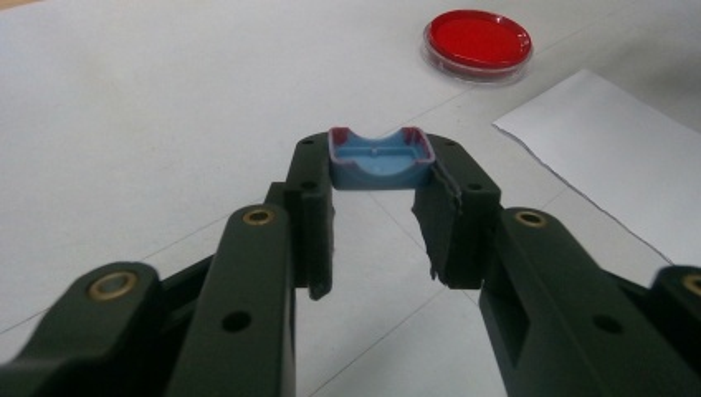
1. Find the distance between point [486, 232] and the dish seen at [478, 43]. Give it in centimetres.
23.8 cm.
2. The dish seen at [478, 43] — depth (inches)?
10.3 in.
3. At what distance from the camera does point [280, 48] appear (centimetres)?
27.3 cm.
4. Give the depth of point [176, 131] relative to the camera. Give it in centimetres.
21.6 cm.
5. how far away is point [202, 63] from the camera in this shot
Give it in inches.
10.2 in.
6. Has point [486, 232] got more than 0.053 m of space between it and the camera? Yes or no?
Yes.
